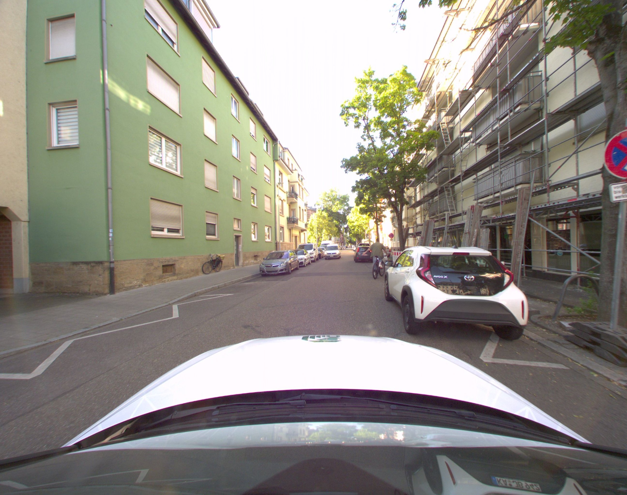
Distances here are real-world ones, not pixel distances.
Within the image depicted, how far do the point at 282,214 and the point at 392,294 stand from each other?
24630mm

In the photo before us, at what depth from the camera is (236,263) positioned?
686 inches

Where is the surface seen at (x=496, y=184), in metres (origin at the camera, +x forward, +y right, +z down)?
(9.67, 7.36, -2.51)

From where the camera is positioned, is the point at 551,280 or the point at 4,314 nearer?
the point at 4,314

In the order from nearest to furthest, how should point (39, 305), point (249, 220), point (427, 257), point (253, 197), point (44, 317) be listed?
point (427, 257) → point (44, 317) → point (39, 305) → point (249, 220) → point (253, 197)

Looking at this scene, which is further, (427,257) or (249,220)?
(249,220)

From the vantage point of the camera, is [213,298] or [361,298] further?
[213,298]

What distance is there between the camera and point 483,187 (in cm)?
1070

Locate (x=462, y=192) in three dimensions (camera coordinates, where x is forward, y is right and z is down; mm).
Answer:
(11836, 7282, -2682)

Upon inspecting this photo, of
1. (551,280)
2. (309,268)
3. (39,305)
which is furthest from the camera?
(309,268)

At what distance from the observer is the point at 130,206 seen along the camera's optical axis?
28.9 feet

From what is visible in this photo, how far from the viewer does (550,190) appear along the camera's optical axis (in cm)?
675

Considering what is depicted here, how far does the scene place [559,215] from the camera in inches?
264

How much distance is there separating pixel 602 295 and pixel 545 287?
4.10 meters

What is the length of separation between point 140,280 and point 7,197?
4.63m

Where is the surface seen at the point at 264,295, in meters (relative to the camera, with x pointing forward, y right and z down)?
(7.62, -1.73, 1.60)

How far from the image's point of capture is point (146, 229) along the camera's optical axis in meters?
9.48

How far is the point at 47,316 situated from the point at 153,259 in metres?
4.27

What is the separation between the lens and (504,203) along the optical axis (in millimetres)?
10197

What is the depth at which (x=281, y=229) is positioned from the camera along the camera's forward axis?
1148 inches

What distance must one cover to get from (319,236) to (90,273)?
183 ft

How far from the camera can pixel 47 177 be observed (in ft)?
26.8

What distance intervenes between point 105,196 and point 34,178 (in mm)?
2856
